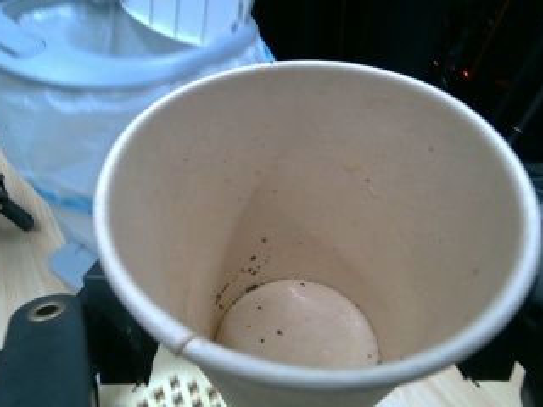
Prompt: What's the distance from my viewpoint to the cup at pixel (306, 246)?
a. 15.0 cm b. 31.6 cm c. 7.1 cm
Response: a

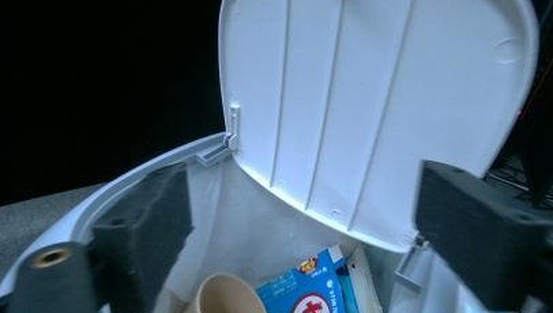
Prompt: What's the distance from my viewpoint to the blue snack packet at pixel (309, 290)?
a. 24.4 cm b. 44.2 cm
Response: a

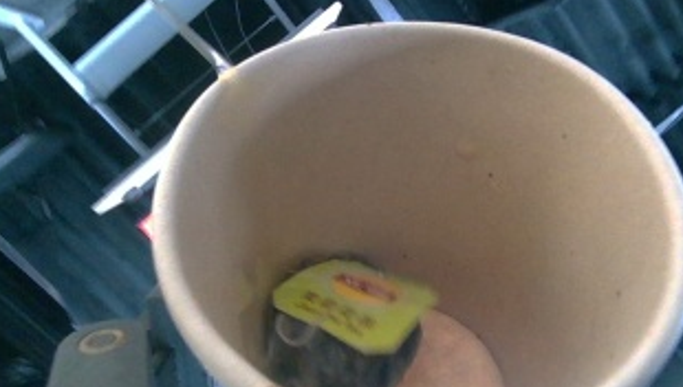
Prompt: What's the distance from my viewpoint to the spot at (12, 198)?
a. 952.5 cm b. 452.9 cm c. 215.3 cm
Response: c

